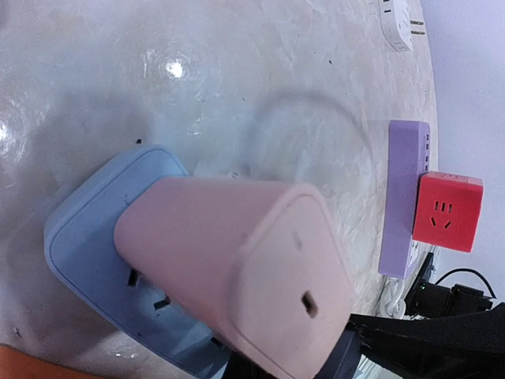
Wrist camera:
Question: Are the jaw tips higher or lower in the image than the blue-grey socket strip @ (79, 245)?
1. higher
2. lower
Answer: 2

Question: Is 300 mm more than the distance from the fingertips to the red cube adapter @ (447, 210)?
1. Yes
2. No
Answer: 1

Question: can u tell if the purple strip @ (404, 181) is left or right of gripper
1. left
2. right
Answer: 2

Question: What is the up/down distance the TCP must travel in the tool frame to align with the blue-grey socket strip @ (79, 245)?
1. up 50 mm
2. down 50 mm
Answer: 1

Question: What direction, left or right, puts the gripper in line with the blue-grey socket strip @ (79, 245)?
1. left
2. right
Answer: 1

